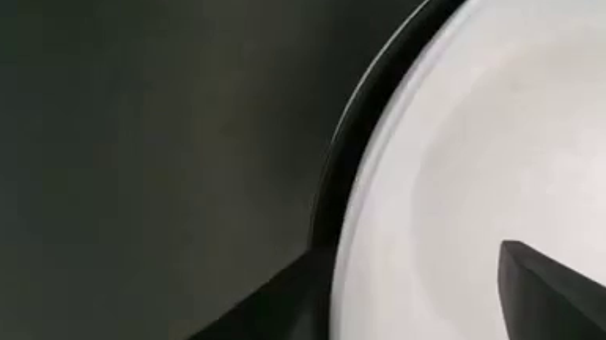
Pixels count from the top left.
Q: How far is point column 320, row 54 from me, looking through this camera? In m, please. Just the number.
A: 0.169
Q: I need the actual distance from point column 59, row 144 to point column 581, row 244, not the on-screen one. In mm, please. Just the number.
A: 180
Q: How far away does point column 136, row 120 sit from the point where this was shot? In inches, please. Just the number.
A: 7.3
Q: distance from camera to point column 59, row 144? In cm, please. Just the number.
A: 19.2
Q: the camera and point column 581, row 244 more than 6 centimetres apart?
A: yes
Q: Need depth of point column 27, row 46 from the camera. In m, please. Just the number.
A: 0.184
